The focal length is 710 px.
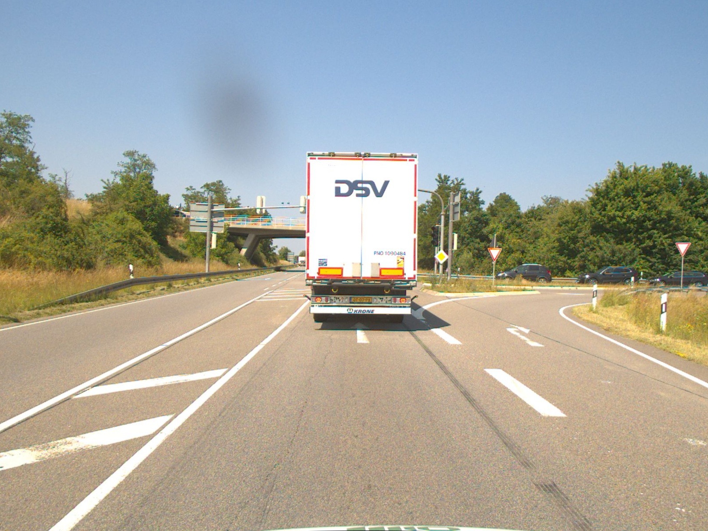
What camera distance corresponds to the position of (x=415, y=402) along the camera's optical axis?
308 inches

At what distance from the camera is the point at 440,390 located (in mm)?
8528

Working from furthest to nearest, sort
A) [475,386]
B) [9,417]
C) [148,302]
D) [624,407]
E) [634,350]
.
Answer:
[148,302], [634,350], [475,386], [624,407], [9,417]

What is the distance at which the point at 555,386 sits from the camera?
29.0ft

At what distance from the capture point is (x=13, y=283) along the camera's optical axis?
23.9 meters

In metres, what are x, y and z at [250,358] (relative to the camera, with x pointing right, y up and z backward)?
(-1.60, -1.37, -11.11)

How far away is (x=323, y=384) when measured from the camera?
8.86 meters

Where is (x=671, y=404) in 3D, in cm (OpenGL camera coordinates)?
(350, -146, -783)

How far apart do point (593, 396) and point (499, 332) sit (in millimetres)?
7645

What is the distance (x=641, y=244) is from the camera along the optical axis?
202ft

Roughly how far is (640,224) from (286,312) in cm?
5002

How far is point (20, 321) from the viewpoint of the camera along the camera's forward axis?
1751 centimetres

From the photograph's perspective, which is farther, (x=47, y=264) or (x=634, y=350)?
(x=47, y=264)

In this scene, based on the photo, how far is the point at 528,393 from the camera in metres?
8.43

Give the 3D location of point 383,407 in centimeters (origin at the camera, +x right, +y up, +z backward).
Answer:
(31, -141, -746)

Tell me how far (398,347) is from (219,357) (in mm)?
3322

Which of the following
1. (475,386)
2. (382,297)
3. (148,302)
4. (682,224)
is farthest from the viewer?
(682,224)

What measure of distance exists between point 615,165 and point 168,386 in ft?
210

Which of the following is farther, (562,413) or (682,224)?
(682,224)

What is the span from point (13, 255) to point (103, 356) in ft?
80.3

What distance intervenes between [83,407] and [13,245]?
28.4 metres

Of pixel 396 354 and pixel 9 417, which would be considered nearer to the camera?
pixel 9 417

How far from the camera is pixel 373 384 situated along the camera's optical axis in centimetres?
890
